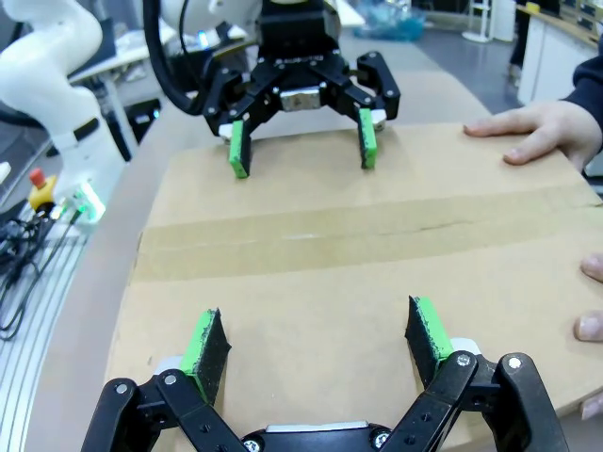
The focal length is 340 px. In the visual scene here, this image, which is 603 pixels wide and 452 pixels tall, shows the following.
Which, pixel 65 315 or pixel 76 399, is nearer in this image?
pixel 76 399

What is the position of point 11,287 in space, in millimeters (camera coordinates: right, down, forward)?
(-581, 108, 506)

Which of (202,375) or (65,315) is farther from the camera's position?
(65,315)

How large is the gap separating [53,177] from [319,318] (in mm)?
802

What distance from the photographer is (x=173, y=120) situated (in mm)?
567

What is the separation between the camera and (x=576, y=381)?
112mm

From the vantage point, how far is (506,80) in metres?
2.588

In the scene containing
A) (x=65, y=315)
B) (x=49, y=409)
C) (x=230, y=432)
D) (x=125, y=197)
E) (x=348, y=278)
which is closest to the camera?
(x=230, y=432)

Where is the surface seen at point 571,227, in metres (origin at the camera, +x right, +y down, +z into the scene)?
(0.182, -0.004, 0.182)

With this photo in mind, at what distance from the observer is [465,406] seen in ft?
0.292

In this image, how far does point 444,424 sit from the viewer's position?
0.072 m

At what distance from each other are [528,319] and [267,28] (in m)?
0.261

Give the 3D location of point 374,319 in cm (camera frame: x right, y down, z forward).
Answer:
(3.2, 3.8, 14.7)

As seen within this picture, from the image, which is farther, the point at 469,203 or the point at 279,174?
the point at 279,174

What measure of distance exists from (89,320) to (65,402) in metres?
0.091

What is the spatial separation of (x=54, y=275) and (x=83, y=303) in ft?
1.039

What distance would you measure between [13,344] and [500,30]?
5210 millimetres

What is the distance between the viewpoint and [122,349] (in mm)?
141

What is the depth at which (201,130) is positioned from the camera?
528 millimetres

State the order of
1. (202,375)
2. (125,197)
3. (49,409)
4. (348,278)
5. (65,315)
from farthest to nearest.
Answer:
(125,197), (65,315), (49,409), (348,278), (202,375)

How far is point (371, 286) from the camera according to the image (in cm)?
17.2

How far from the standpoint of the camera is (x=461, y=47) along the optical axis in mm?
3250

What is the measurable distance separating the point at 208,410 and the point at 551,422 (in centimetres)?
9.0
